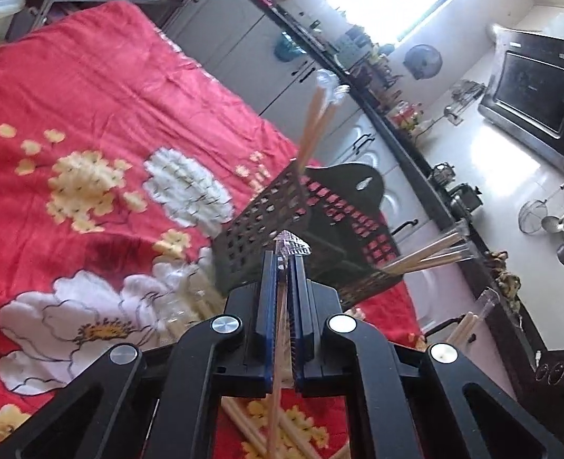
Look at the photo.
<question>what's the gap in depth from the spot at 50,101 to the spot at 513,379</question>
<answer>21.8 centimetres</answer>
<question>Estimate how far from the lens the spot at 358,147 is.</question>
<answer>158.9 centimetres</answer>
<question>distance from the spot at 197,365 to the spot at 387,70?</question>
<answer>253.7 centimetres</answer>
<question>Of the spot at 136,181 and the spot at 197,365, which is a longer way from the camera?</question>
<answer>The spot at 136,181</answer>
